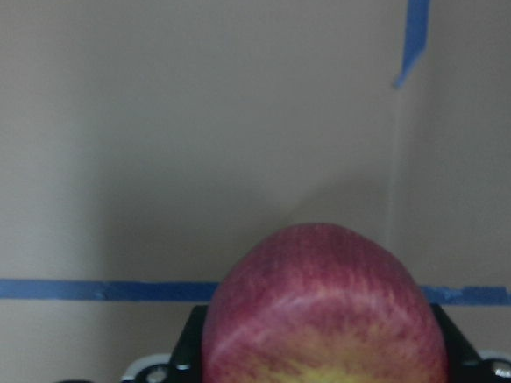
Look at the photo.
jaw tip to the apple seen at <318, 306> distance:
45 mm.
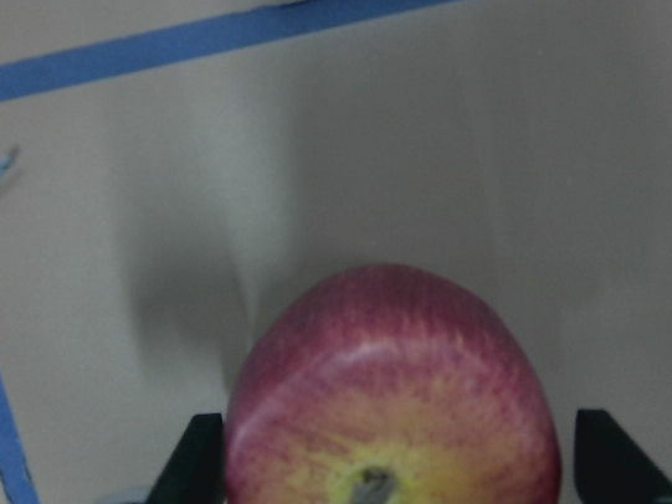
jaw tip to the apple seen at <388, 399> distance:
38 mm.
